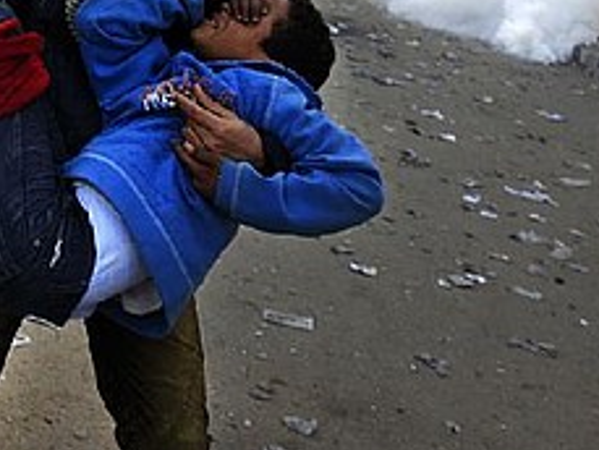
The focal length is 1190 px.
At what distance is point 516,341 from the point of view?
15.0ft

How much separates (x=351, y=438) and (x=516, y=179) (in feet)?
13.0

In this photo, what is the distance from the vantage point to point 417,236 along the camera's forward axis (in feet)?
18.4

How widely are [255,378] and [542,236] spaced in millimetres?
2697

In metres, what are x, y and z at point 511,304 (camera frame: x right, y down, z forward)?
(0.83, 0.31, 4.98)

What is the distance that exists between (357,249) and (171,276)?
3544 millimetres

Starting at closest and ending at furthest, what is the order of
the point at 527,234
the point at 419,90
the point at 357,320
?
1. the point at 357,320
2. the point at 527,234
3. the point at 419,90

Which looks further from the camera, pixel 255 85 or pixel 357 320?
pixel 357 320

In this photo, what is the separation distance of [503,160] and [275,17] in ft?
19.4

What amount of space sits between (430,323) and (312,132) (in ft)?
9.44

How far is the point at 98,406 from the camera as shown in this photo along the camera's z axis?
10.9 feet

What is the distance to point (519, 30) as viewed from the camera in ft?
50.3

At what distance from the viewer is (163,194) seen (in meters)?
1.74

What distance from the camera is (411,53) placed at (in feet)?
38.9

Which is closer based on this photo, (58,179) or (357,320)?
(58,179)

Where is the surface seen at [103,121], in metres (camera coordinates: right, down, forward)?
(-0.31, -0.16, 1.89)

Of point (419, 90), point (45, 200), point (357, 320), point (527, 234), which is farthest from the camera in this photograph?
point (419, 90)

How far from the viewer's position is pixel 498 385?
4128 mm

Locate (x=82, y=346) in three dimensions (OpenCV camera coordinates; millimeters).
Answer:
(-676, 381, 3704)

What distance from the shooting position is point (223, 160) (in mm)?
1710

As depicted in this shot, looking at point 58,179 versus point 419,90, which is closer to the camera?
point 58,179

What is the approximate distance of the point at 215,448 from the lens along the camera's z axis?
324 centimetres

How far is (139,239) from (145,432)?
0.37 meters
